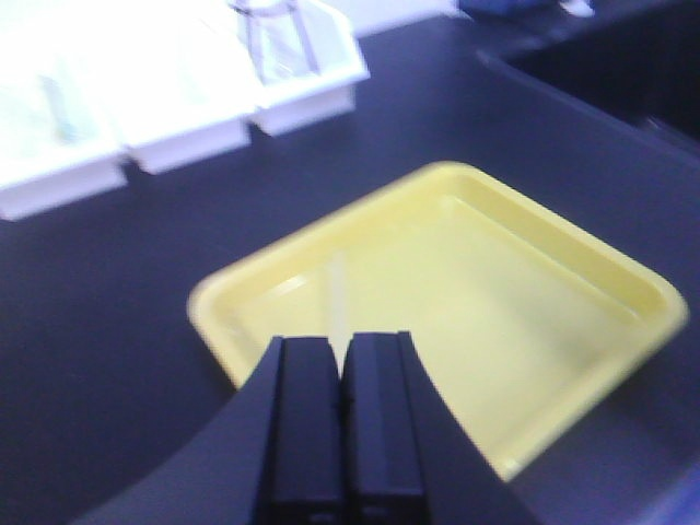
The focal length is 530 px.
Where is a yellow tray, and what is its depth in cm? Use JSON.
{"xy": [528, 316], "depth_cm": 44.4}
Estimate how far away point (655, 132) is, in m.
1.08
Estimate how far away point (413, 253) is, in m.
0.51
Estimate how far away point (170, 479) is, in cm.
7.0
